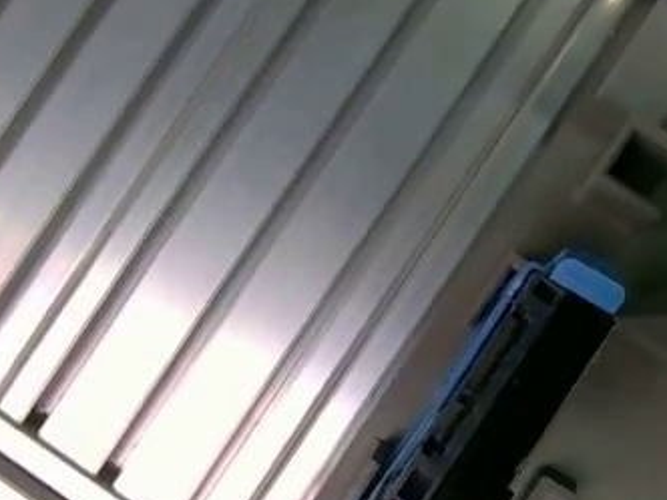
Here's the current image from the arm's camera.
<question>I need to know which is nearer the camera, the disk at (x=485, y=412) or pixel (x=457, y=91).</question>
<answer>The disk at (x=485, y=412)</answer>
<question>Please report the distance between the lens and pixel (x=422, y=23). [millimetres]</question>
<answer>Approx. 346 mm</answer>
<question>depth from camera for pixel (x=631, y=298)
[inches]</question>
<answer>Approx. 12.6 in</answer>
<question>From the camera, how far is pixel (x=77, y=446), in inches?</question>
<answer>Approx. 14.0 in</answer>
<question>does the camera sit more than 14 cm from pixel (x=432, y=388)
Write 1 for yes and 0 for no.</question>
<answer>1</answer>
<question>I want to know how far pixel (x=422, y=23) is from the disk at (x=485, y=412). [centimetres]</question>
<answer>Approx. 21.5 cm</answer>
